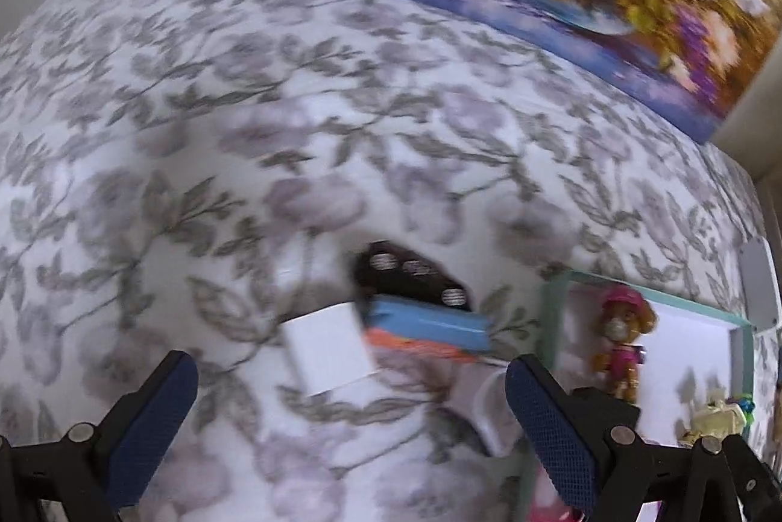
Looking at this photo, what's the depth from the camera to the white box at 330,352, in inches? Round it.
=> The depth is 7 in.
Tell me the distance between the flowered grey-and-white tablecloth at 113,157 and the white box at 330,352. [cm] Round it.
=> Straight line: 23 cm.
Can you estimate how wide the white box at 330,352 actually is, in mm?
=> Looks like 41 mm.
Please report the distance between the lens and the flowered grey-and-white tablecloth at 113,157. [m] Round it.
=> Depth: 0.25 m.
